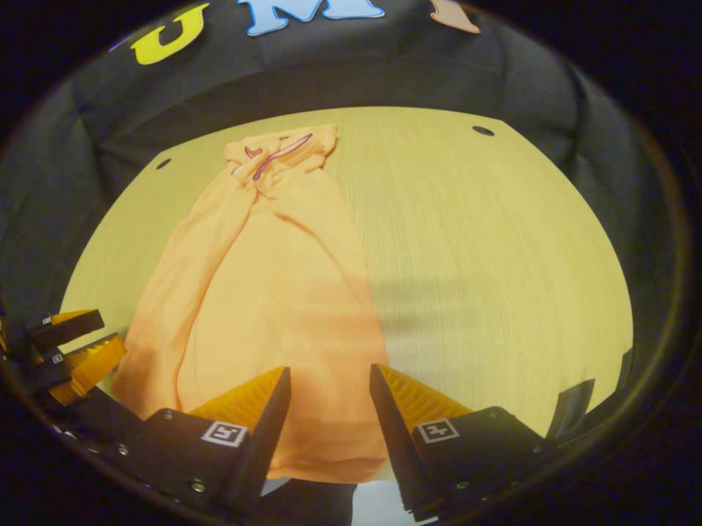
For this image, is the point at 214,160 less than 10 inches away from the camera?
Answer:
no
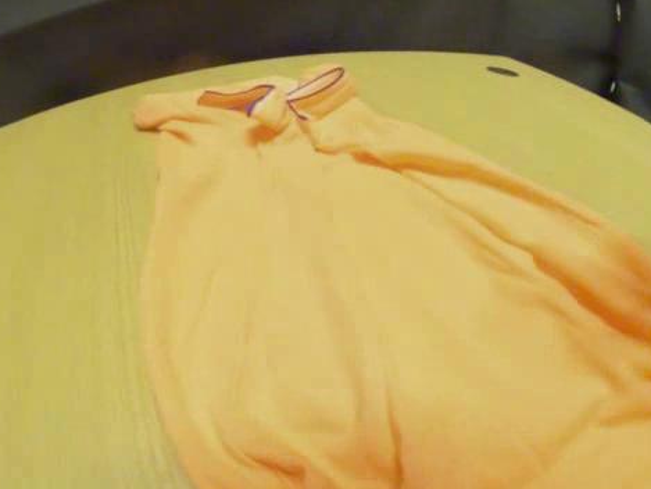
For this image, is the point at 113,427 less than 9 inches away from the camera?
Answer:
yes
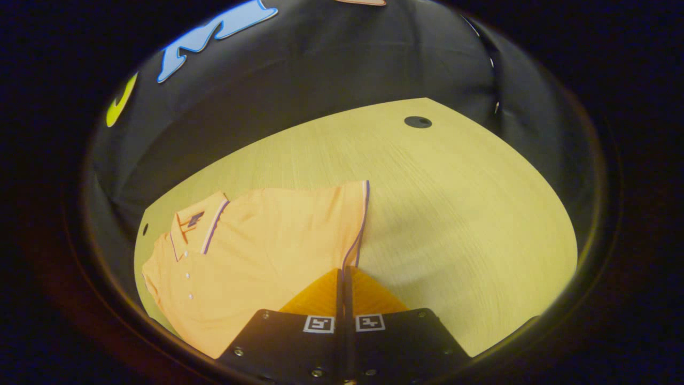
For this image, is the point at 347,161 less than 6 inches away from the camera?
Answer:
no
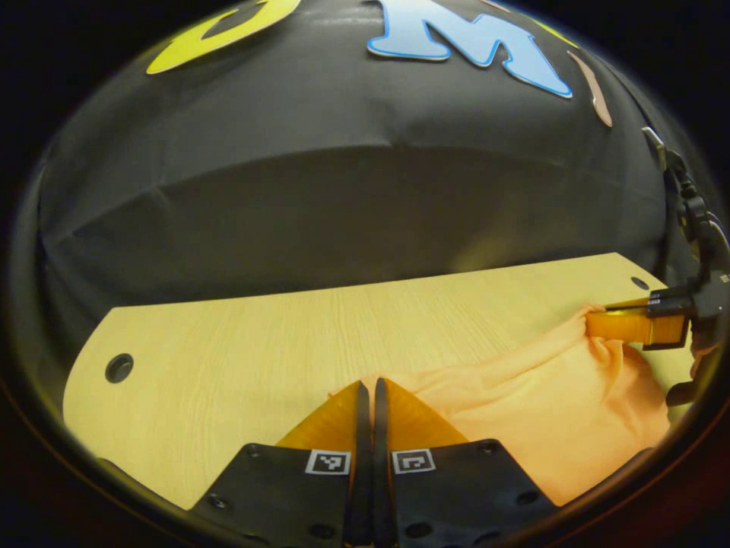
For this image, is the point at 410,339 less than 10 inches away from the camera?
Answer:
yes
